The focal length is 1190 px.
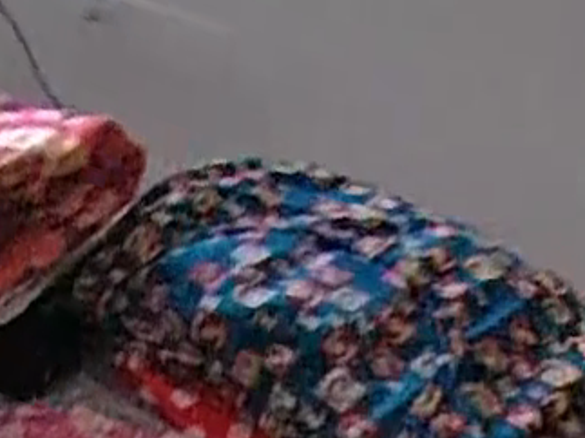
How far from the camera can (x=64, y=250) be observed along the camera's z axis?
59.7 cm

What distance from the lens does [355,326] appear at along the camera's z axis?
559 mm

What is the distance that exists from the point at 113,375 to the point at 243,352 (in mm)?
81

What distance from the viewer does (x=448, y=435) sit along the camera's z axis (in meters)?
0.52

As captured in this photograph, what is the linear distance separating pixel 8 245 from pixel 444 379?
21.9 centimetres

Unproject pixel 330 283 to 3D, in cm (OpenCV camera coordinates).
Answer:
(1.8, 3.1, 57.7)

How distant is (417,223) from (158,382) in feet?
0.52

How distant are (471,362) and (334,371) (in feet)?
0.21

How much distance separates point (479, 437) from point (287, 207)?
0.557 ft

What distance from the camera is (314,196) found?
0.66 meters

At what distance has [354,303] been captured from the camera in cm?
56.5

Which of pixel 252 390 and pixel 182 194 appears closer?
pixel 252 390

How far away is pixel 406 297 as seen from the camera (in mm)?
575

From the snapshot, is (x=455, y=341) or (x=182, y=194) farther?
(x=182, y=194)

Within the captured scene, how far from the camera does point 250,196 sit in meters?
0.63

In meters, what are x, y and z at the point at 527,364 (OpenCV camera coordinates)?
(0.109, 0.068, 0.570)

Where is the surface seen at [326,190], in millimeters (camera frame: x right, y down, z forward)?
(19, -15, 659)

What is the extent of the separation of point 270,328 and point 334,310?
31mm

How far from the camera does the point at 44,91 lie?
148.9cm

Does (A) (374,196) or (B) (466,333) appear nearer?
(B) (466,333)

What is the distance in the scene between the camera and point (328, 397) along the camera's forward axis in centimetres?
54.8
